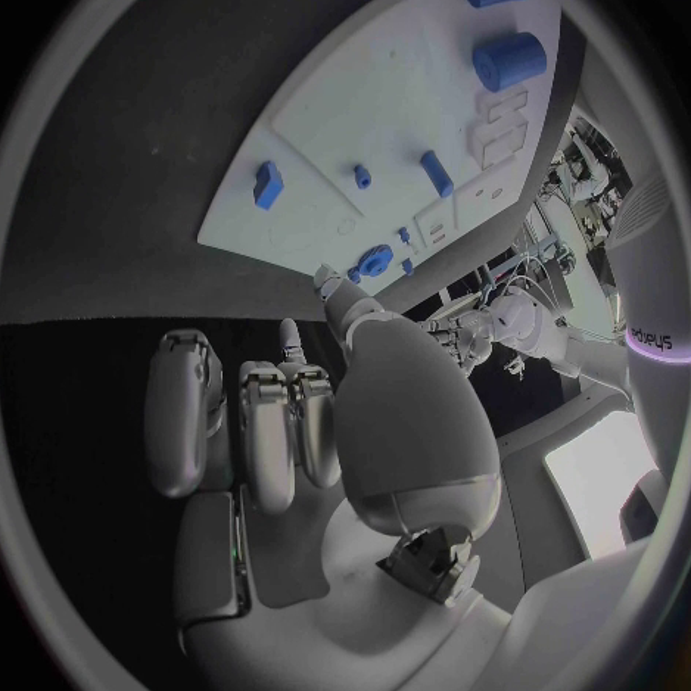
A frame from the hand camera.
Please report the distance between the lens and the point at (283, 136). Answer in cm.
Close to 9.5 centimeters.
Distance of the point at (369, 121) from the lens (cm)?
The camera is 10.5 centimeters from the point at (369, 121).
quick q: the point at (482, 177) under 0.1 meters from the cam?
No
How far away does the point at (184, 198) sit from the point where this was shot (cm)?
Maybe 10.8 centimeters.
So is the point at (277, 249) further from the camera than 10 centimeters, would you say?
Yes
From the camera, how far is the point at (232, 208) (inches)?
Maybe 5.4 inches.
